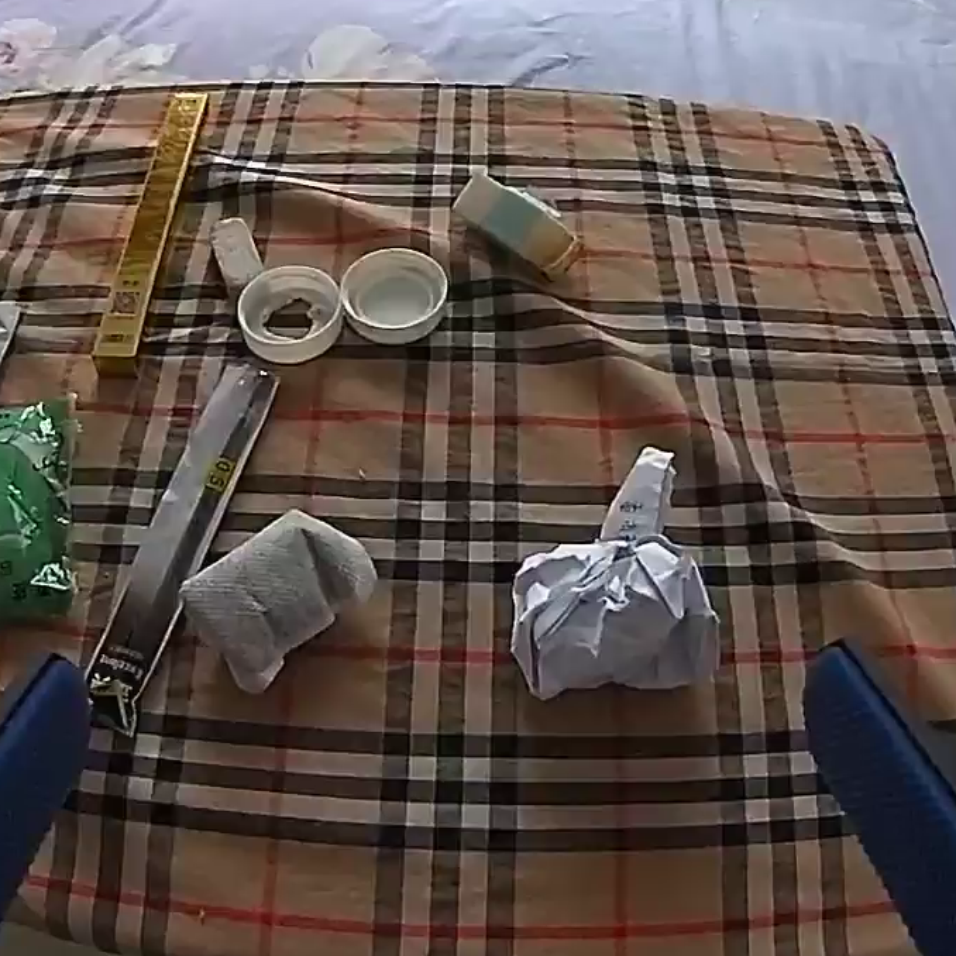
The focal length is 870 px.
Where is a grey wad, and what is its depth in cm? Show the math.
Location: (277, 595)
Endpoints: (212, 646), (344, 533)
Size in the image = √((344 − 212)² + (646 − 533)²) = 174 px
True size ≈ 5.4 cm
Depth = focal length × true size ÷ size in the image = 870 × 5.4 ÷ 174 = 27.0 cm
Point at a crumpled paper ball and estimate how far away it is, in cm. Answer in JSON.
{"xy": [609, 609], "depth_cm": 23.0}
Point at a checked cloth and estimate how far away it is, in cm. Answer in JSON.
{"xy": [595, 382], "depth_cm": 31.5}
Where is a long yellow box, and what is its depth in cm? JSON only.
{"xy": [151, 233], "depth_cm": 34.2}
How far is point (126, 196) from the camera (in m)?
0.377
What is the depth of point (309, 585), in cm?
25.8
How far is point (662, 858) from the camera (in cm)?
22.9
